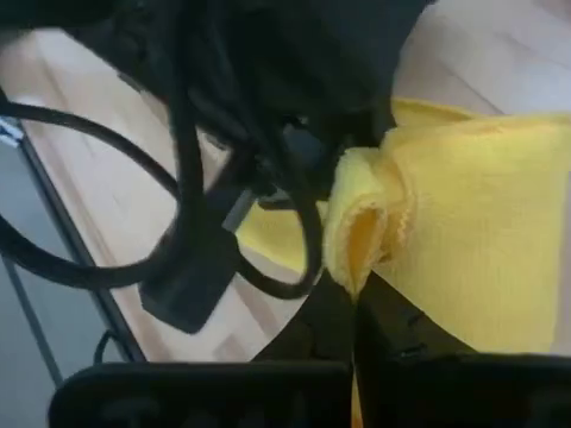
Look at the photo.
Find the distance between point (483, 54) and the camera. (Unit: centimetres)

The distance between the lens and point (483, 54) is 18 cm.

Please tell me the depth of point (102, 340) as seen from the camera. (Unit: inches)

Point (102, 340) has a depth from the camera of 12 in.

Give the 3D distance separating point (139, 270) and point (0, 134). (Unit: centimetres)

Taking depth into account, point (139, 270) and point (0, 134) are 38 cm apart.

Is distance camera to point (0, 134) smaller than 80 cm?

yes

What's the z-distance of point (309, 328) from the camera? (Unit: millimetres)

The camera is separated from point (309, 328) by 69 mm.

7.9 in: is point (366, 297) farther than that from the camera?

no

